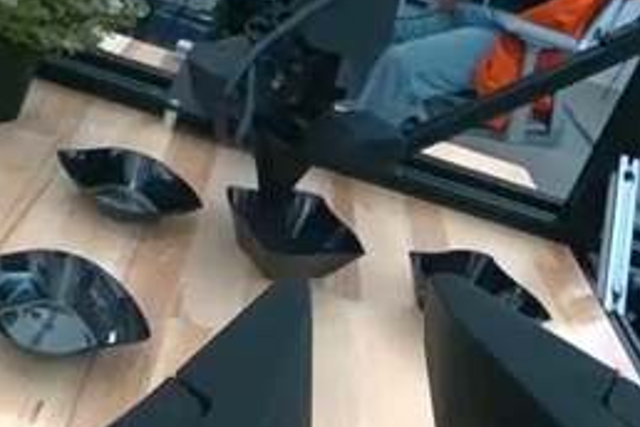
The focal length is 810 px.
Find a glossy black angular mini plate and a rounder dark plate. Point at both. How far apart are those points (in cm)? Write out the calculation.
Glossy black angular mini plate: at (43, 294), depth ≈ 44.9 cm
Rounder dark plate: at (298, 242), depth ≈ 58.7 cm
Difference in the image plane ≈ 14.4 cm
Depth difference = 58.7 − 44.9 = 13.8 cm
Total distance = √(difference in the image plane² + depth difference²) = √(14.4² + 13.8²) = 19.9 cm
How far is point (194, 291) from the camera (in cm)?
53.4
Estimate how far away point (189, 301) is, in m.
0.524
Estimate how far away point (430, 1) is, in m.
2.298
